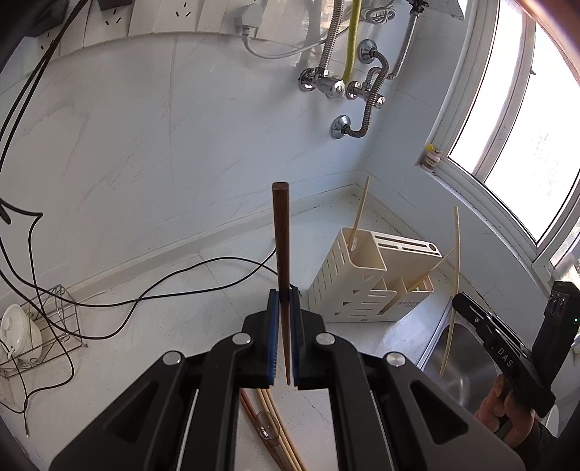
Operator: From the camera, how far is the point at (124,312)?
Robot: Depth: 12.2 inches.
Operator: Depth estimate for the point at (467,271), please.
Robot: Close to 20.3 inches.
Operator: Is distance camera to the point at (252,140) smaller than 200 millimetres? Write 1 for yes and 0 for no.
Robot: 0
